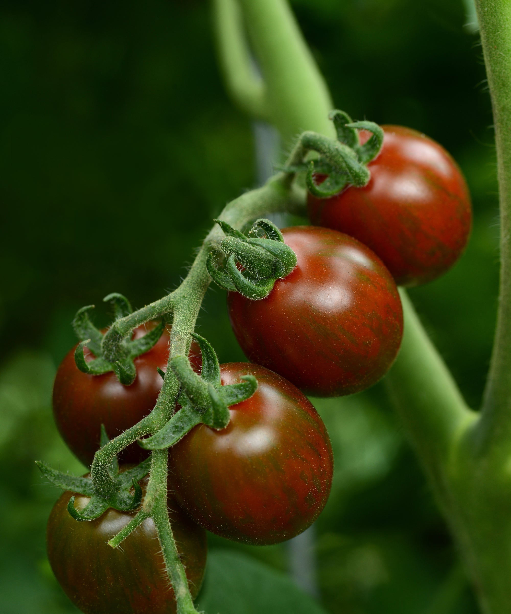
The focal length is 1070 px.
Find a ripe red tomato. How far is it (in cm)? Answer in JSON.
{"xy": [256, 464], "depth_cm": 20.1}
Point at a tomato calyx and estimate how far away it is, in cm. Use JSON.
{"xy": [199, 398], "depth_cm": 20.0}
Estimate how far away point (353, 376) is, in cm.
22.0
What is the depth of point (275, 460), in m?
0.20
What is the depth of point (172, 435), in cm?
20.1
